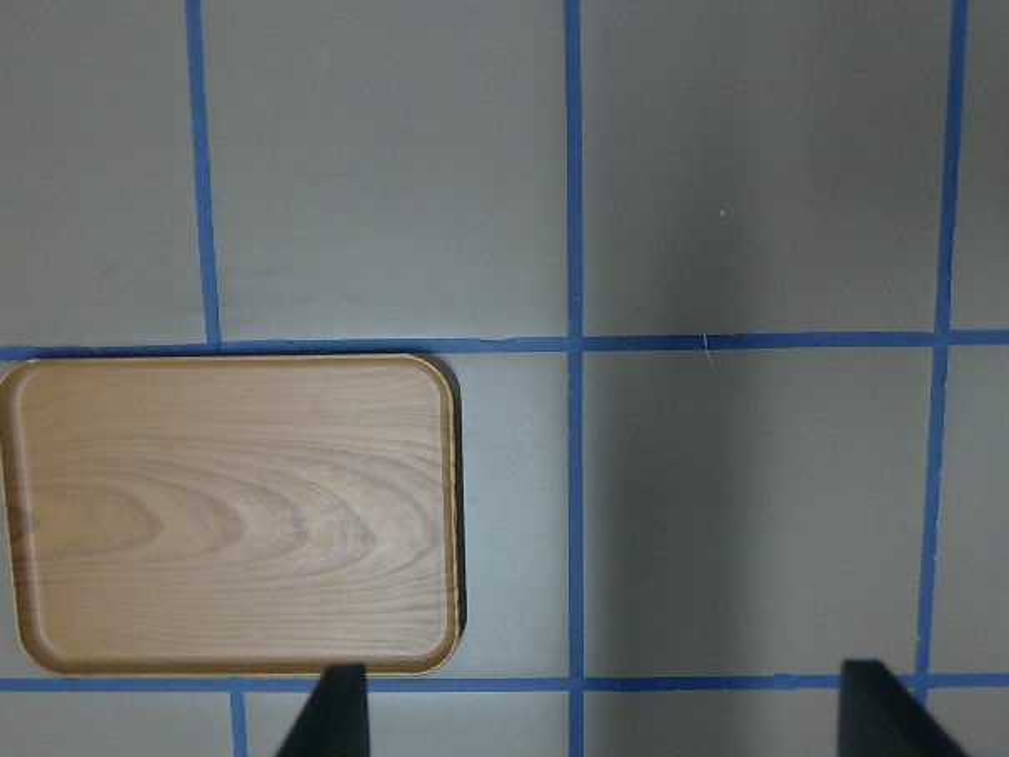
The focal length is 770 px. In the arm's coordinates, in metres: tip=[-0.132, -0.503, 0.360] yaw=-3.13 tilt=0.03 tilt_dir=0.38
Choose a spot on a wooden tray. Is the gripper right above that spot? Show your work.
Wooden tray: at (220, 516)
Spot straight below the gripper: (569, 425)
Error right in the image: about -0.242 m
Error up in the image: about -0.061 m
Image right, in the arm's axes = (cos(yaw), sin(yaw)) = (cos(-3.13), sin(-3.13)) = (-1.000, -0.012)
Image up, in the arm's axes = (-sin(yaw), cos(yaw)) = (0.012, -1.000)
Move = error right * image right + error up * image up = -0.242 * (-1.000, -0.012) + (-0.061) * (0.012, -1.000) = (0.241, 0.064) m
Target = tip + move = (-0.132, -0.503) + (0.241, 0.064) = (0.109, -0.439) m
Length of the move = sqrt(0.241^2 + 0.064^2) = 0.249 m
Lined up (within 0.02 m)? 0.249 >= 0.02, so no
